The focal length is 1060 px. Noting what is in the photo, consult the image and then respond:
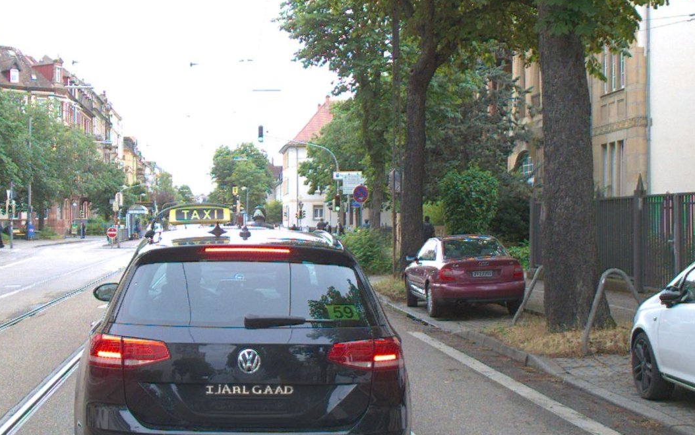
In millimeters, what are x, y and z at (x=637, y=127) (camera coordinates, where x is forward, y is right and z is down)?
(38428, 10104, -3017)

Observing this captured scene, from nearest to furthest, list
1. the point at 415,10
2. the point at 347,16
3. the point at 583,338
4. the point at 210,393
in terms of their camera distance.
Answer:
the point at 210,393 < the point at 583,338 < the point at 415,10 < the point at 347,16

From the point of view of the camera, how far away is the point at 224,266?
503cm

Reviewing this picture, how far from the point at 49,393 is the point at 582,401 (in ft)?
16.4

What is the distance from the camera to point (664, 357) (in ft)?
32.6

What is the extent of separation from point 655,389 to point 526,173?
35582 mm

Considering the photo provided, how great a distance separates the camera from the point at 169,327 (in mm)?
4975

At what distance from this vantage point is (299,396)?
16.3 feet

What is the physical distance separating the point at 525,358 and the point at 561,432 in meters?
4.73

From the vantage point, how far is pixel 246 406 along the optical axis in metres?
4.82

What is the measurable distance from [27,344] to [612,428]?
24.8ft

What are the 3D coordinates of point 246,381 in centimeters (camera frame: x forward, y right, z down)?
(494, -47, 73)

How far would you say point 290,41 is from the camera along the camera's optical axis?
110 ft

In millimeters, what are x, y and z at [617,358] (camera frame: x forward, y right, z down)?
(12662, 3106, 1557)

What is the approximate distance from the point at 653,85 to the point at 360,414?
3541cm

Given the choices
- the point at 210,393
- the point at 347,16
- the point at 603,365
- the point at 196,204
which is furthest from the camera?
the point at 347,16

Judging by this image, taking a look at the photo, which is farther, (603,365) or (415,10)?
(415,10)

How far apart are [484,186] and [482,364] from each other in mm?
24633

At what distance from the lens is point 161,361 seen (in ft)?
16.1

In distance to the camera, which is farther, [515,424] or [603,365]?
[603,365]

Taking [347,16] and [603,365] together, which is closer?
[603,365]

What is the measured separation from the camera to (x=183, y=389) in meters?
4.92

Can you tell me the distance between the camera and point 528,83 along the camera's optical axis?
44864 millimetres
